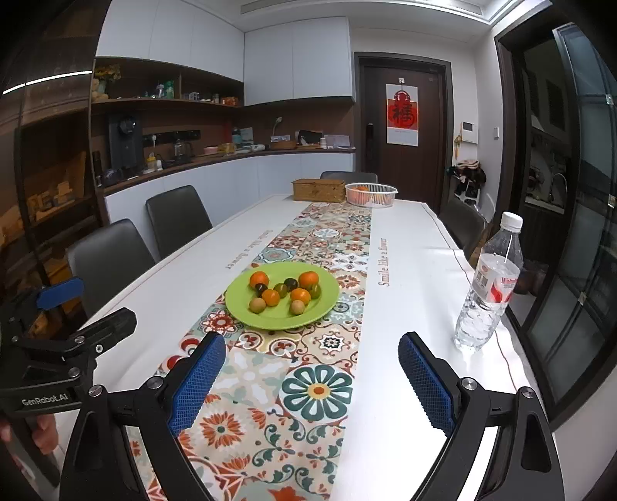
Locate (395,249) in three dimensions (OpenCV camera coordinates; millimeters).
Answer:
(233, -43, 641)

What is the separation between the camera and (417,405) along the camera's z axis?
0.799ft

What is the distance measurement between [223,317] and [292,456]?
279 mm

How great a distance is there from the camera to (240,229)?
2.702 feet

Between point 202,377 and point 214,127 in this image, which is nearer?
point 202,377

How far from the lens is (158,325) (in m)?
0.380

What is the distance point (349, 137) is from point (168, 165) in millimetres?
1606

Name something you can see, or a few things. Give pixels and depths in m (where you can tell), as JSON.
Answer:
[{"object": "green plate", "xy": [237, 305], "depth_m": 0.418}, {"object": "water bottle", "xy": [488, 285]}, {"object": "white slatted basket", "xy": [371, 194], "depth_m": 0.997}, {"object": "wicker box", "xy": [318, 190], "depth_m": 1.123}]

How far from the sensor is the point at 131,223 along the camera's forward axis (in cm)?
80.0

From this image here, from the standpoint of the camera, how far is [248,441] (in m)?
0.210

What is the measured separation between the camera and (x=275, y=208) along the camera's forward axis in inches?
41.68

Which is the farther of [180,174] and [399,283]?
[180,174]

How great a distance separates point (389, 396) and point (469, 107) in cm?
254.7

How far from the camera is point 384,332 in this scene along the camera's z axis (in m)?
0.368

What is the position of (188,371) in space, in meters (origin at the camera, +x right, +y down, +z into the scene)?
(-0.047, 0.041, 0.075)

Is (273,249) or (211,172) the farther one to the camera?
(211,172)

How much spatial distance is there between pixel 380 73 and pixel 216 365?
2.710 meters

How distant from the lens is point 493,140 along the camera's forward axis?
4.412 ft
